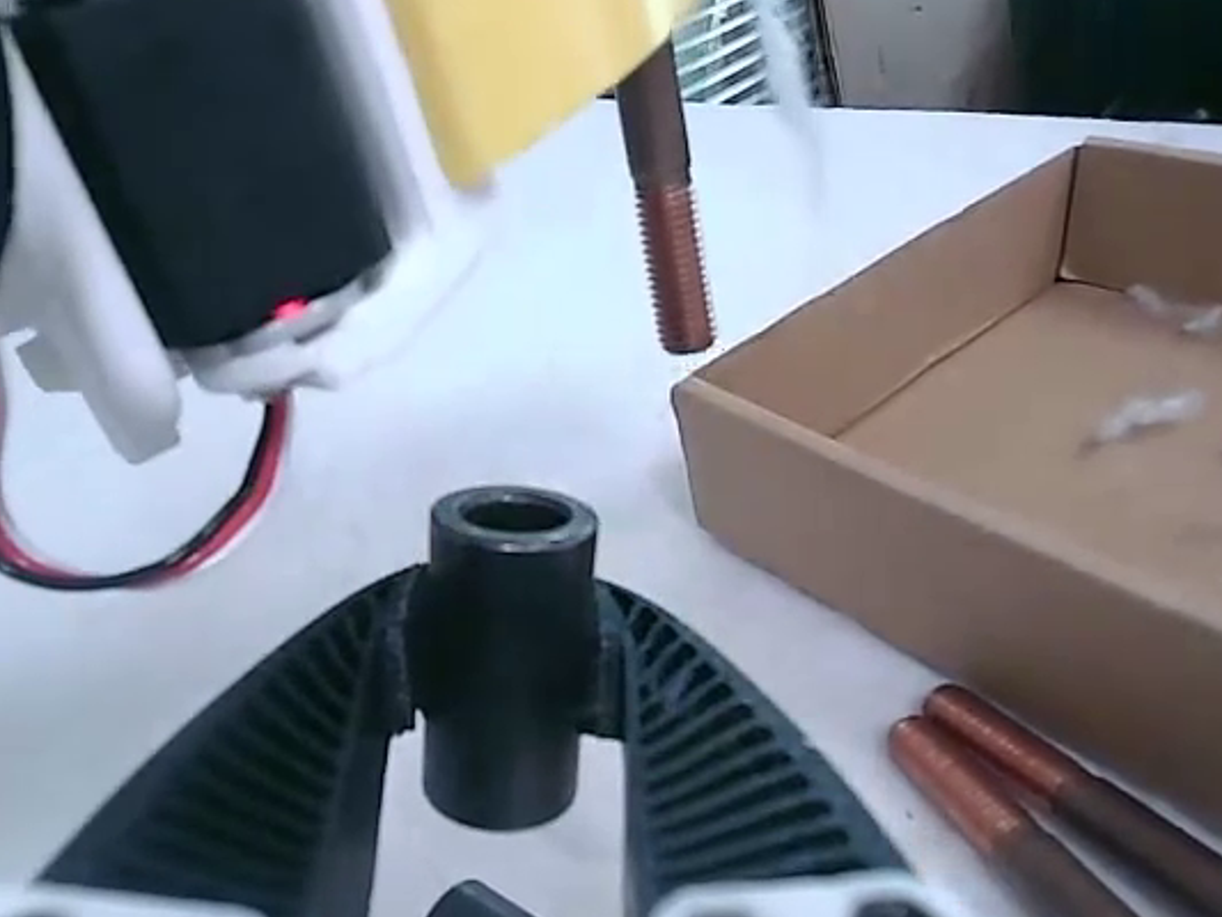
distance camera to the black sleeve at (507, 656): 0.114 metres.
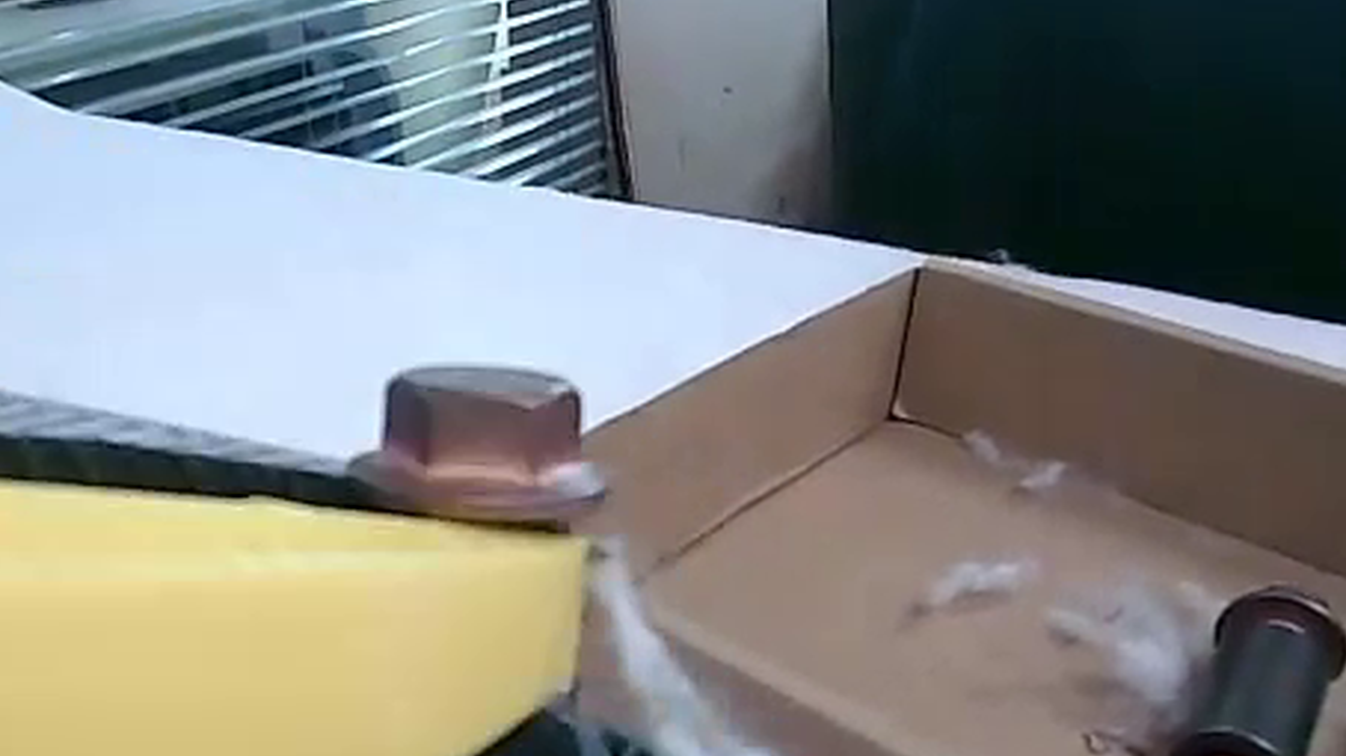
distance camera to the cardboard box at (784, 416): 0.319 metres.
